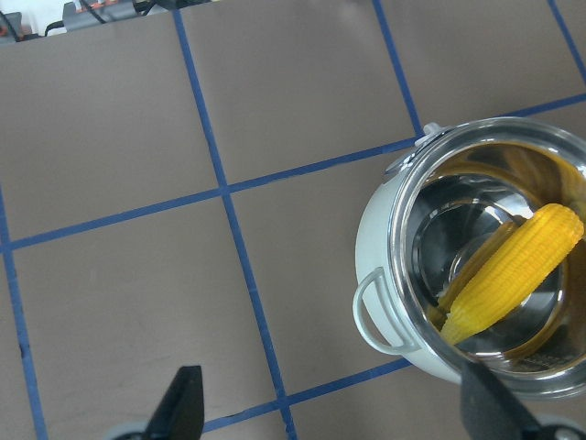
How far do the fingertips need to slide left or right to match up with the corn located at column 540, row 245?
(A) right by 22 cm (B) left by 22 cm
(A) right by 22 cm
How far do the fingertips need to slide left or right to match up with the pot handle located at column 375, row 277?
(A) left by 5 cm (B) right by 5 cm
(B) right by 5 cm
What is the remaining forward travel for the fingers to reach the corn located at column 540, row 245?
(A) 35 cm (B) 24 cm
(B) 24 cm
